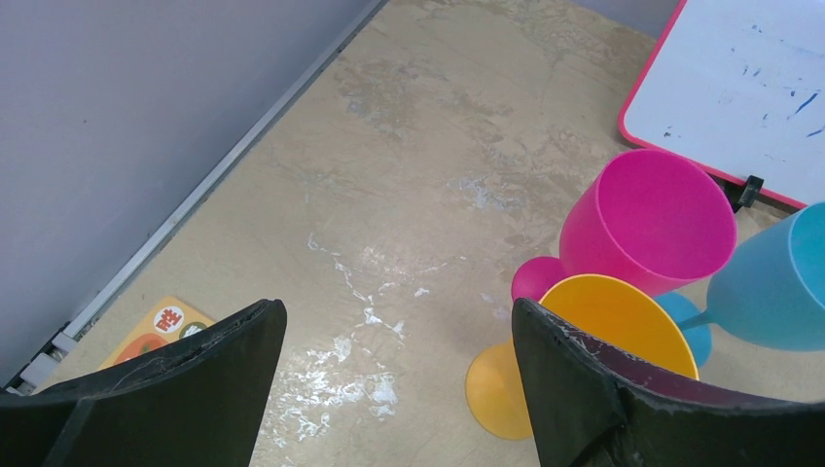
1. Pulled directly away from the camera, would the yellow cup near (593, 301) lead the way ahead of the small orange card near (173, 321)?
no
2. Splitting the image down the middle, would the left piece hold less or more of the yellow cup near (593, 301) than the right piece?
less
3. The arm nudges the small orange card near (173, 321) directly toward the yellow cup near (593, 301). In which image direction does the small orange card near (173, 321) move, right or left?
right
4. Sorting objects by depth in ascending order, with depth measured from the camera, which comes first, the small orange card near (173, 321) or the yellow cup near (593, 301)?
the yellow cup
